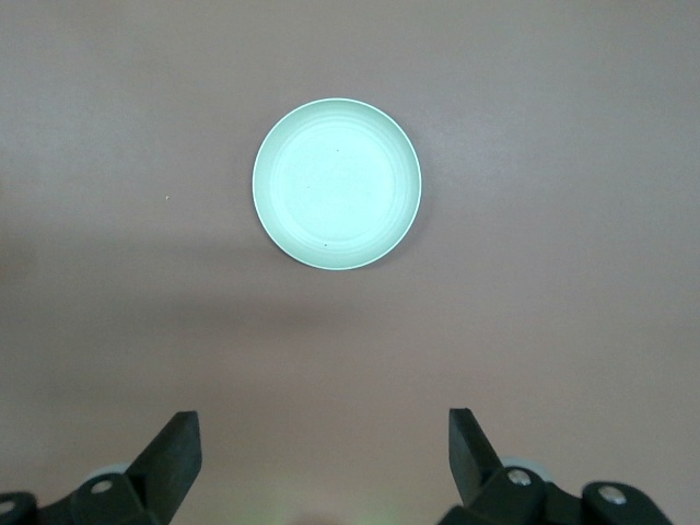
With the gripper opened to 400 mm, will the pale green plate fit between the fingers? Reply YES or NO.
YES
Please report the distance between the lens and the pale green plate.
574 mm
